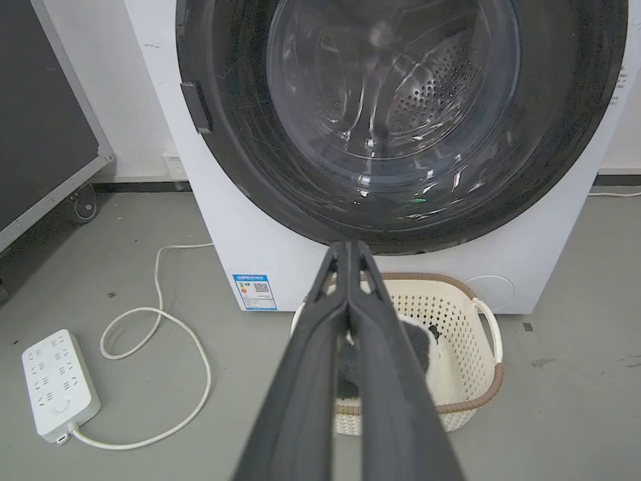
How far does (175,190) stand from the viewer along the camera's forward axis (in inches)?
49.48

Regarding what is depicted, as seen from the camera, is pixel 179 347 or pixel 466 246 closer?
pixel 466 246

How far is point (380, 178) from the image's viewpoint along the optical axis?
494 mm

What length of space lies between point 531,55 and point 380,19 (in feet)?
0.588

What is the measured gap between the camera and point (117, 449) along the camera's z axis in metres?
0.575

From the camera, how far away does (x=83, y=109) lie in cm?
105.9

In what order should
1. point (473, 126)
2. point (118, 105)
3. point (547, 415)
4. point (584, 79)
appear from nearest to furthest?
point (584, 79)
point (473, 126)
point (547, 415)
point (118, 105)

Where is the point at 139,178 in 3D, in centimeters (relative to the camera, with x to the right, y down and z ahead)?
(-65.4, -22.5, 124.8)

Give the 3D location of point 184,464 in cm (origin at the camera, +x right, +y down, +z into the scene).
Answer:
(-21.5, 35.7, 54.3)

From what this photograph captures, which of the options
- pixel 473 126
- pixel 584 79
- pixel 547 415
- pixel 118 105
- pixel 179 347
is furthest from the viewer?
pixel 118 105

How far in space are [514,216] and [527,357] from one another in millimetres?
336

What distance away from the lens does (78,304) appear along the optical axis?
86.6 centimetres

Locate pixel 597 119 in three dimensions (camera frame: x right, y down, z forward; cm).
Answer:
(30.9, -13.6, 32.3)

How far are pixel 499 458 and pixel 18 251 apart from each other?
1.395 metres

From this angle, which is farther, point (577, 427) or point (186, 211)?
point (186, 211)

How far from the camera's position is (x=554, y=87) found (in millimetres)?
323

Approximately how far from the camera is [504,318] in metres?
0.656

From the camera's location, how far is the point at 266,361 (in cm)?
66.2

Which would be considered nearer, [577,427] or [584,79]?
[584,79]

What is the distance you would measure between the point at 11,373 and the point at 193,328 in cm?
38.4

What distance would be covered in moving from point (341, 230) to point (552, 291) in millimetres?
550

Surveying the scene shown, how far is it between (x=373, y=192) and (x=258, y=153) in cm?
17.2

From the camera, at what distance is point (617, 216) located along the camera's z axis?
843 millimetres
